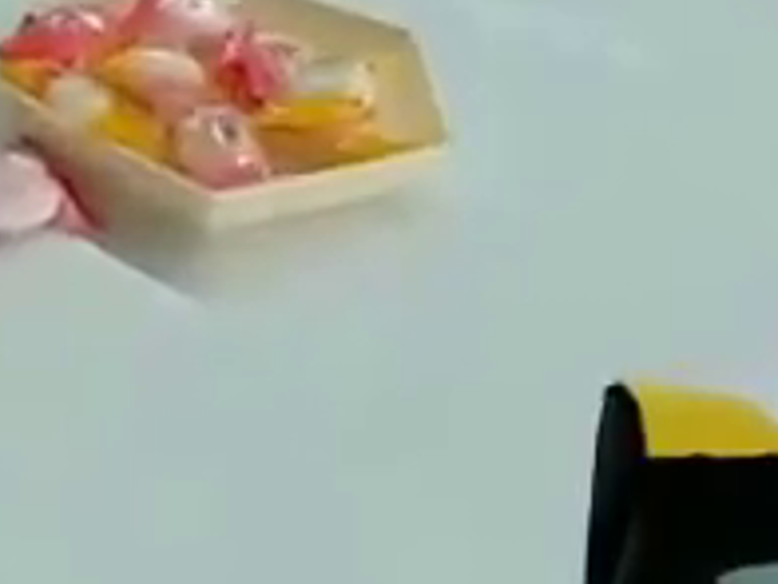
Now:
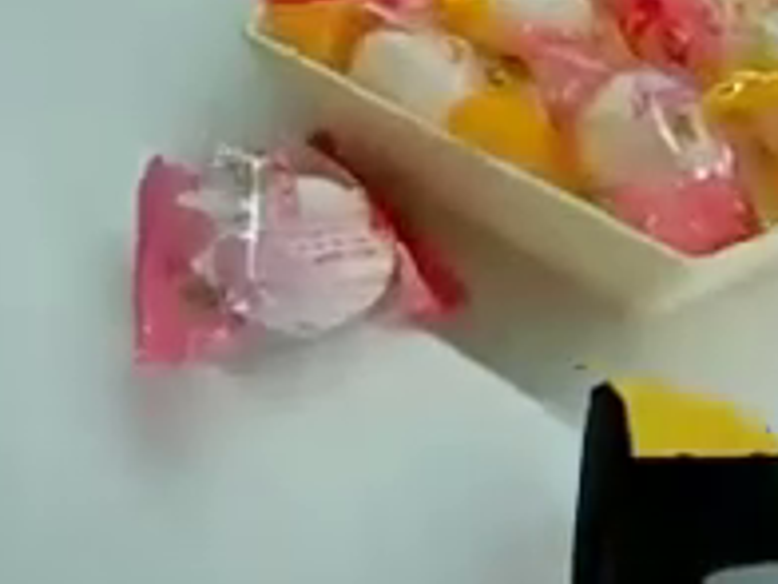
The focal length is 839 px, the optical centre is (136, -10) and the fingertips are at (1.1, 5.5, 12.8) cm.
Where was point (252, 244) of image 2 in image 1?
out of view
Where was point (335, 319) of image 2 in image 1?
[27, 225]
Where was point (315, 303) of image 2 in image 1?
[17, 214]
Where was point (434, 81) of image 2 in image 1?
[89, 106]
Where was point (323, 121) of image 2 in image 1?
[25, 126]
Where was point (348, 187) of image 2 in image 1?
[36, 160]
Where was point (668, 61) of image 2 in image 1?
[247, 101]
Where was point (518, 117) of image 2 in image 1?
[142, 128]
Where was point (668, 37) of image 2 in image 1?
[249, 88]
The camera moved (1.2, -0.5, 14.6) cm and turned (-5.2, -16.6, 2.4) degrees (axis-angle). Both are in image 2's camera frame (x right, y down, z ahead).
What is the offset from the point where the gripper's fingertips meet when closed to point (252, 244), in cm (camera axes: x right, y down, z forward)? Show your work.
Match in image 1: out of view, so can't triangulate
Estimated depth ≈ 14.3 cm
Right of the camera ≈ 2.1 cm
Down from the camera ≈ 4.5 cm
From the fingertips = (right, down, depth) − fingertips = (2.1, 4.5, 14.3) − (1.1, 5.5, 12.8) = (1.0, -1.0, 1.5) cm
Is that point where the fingertips would close? no
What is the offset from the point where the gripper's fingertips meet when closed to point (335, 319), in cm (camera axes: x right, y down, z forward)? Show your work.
Match in image 1: (27, 225)
Lens distortion: large, but it has little effect on this depth
Without the rotation = (27, 225) rotated by (5.2, 16.6, -2.4) degrees = (280, 145)
Shift in y = 145 − 319 = -174 px
Pixels from centre = 145 − (-10) = 155 px
Depth = (focal length × move down − pixels from centre × move ahead) ÷ shift = (839 × (-0.5) − 155 × 14.6) ÷ (-174) = (-419.5 − 2263) ÷ (-174) = -2682.5 ÷ (-174) = 15.4 cm
Right of the camera ≈ 4.0 cm
Down from the camera ≈ 6.5 cm
From the fingertips = (right, down, depth) − fingertips = (4.0, 6.5, 15.4) − (1.1, 5.5, 12.8) = (2.9, 1.0, 2.6) cm
Is that point where the fingertips would close? no
